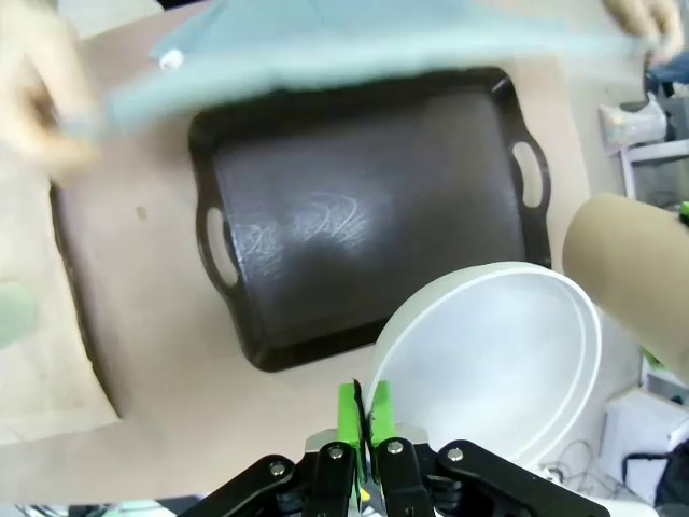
Operator: What depth would a depth sensor at the camera report for pixel (150, 336)? Use centimetres.
Robot: That's 39.7 cm.
Operator: Work out how far pixel (135, 443) is from the camera's viewpoint. Use centimetres.
Robot: 40.0 cm or so.
Operator: Let me know whether pixel (636, 65) is farther from the camera than 60 cm. Write 1 for yes and 0 for no.
Robot: 1
Operator: Pixel (453, 194) is how far from the camera? Use centimetres.
Robot: Pixel (453, 194) sits about 45.5 cm away.
Operator: How much distance separates the camera from pixel (150, 433)? Use centimetres.
Robot: It's about 40.5 cm away.
Operator: Find the distance between pixel (183, 212) and the camera. Use centimetres.
Robot: The camera is 39.5 cm from pixel (183, 212).
Operator: how far away is pixel (89, 279) from the camera in this shot
Use centimetres.
Robot: The camera is 37.0 cm from pixel (89, 279).
